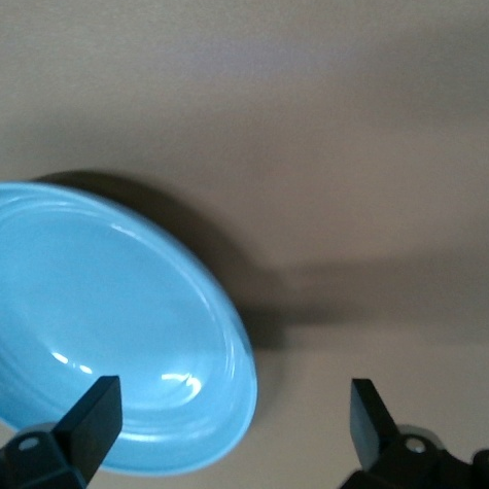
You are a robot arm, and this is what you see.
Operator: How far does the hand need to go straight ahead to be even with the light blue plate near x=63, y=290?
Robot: 61 millimeters
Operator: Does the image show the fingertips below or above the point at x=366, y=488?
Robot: above
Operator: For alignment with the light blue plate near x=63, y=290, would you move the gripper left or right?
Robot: left
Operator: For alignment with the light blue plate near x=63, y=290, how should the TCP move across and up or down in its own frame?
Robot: left by 101 millimeters; up by 27 millimeters
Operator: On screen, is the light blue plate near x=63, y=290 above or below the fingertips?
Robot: above
